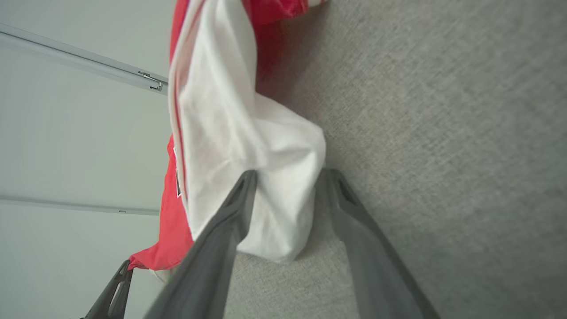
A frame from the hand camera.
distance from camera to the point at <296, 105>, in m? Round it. 0.12 m.
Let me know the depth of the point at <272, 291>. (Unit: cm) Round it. 13 cm.
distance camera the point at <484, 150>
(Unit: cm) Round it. 6 cm.
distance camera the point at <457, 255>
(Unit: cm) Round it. 6 cm.
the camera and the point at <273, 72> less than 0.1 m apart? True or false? False.
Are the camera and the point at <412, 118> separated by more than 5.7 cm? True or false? True.
